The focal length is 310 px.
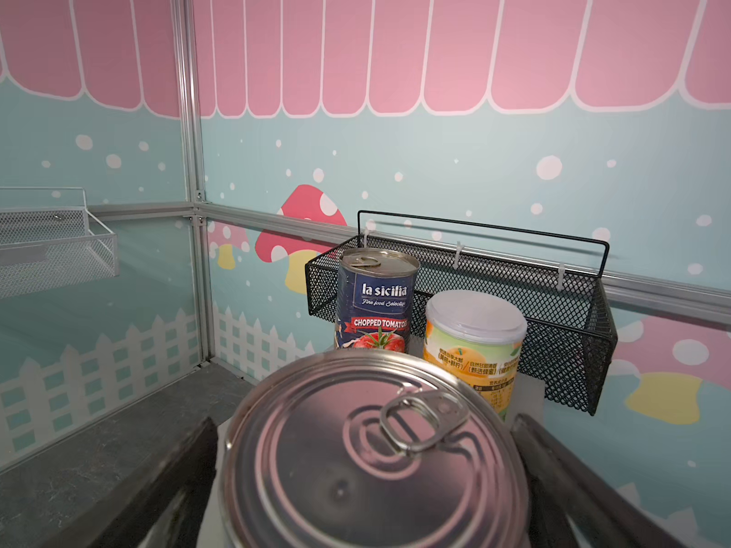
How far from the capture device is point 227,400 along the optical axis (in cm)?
76.0

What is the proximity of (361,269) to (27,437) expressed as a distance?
2.826 ft

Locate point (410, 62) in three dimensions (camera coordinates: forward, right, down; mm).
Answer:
(495, 75, -327)

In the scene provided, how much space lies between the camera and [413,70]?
495mm

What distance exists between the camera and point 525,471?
0.287 ft

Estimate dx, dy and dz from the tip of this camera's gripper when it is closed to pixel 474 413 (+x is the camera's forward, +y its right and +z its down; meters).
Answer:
(0.001, 0.036, -0.006)

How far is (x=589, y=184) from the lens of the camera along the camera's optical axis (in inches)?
16.08

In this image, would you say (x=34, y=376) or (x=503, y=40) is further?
(x=34, y=376)

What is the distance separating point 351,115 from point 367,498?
59.3 cm

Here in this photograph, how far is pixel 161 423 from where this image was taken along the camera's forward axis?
26.92 inches

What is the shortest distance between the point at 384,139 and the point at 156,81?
57.8 cm

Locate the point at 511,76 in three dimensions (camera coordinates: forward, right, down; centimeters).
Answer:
(42.9, 20.8, -26.4)

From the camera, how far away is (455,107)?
0.475 m

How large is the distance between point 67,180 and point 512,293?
2.797 feet

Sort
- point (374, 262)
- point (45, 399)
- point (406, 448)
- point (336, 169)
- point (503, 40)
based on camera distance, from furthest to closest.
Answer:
1. point (45, 399)
2. point (336, 169)
3. point (503, 40)
4. point (374, 262)
5. point (406, 448)

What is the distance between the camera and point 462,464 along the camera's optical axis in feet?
0.271

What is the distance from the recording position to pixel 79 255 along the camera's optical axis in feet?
1.716

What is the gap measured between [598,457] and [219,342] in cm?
92.1

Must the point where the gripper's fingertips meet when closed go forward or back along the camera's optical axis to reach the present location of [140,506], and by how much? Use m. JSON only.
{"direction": "back", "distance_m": 0.031}

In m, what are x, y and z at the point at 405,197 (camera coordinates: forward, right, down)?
(0.545, 0.071, -0.129)

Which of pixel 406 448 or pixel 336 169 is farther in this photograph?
pixel 336 169

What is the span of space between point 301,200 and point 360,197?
6.00 inches

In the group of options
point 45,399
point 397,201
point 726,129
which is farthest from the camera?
point 45,399

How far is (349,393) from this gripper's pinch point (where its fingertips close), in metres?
0.012

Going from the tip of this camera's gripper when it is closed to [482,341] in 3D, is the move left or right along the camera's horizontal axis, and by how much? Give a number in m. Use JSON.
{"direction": "right", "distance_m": 0.083}

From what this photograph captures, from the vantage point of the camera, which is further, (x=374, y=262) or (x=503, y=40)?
(x=503, y=40)

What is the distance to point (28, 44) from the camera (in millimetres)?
521
